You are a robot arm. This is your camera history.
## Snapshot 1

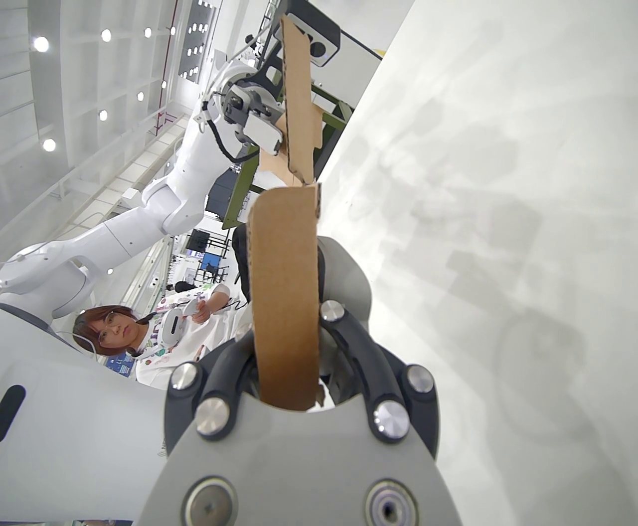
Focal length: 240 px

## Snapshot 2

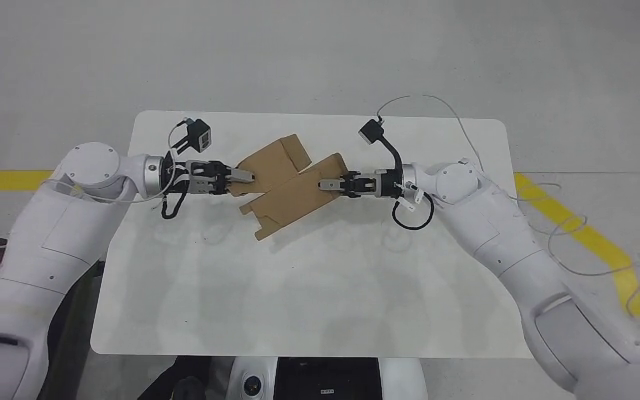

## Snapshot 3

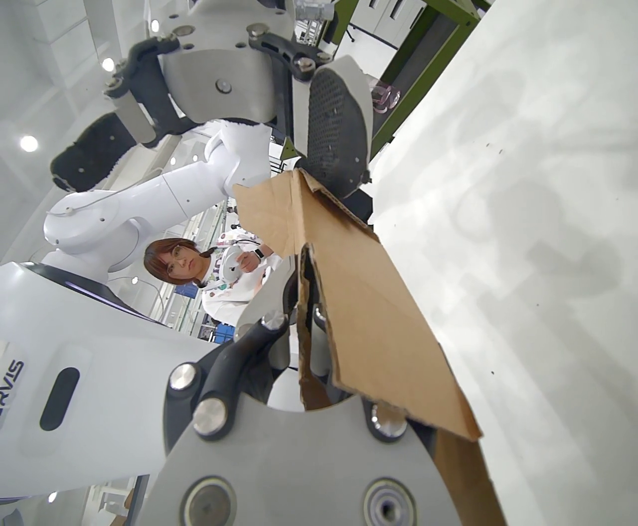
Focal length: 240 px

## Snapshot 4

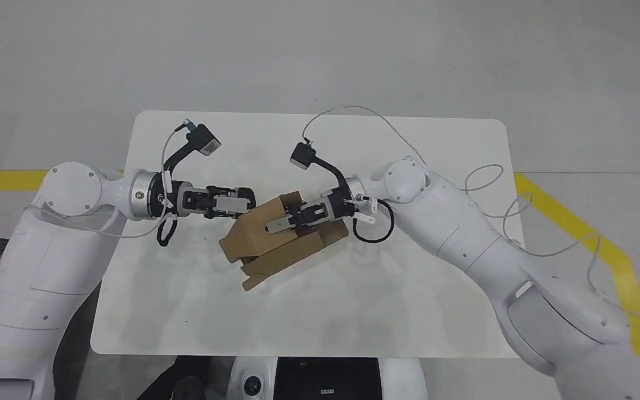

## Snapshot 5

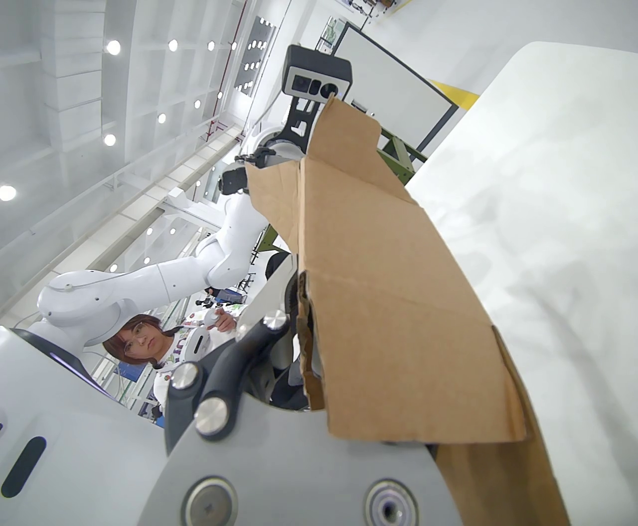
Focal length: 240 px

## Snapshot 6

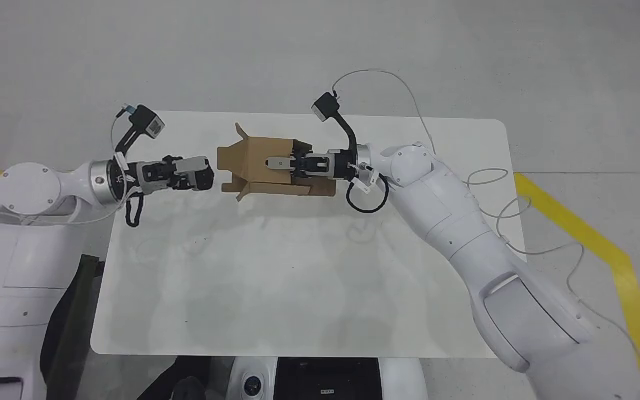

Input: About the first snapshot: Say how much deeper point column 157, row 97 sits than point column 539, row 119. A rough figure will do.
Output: 545 cm
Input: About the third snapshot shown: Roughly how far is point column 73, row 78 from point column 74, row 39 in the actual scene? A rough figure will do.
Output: 53 cm
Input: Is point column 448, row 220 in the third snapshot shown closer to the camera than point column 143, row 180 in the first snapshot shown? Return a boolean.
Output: True
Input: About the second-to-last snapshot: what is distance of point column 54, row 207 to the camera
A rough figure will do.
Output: 354 cm
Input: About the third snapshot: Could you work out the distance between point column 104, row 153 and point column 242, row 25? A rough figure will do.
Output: 9 cm
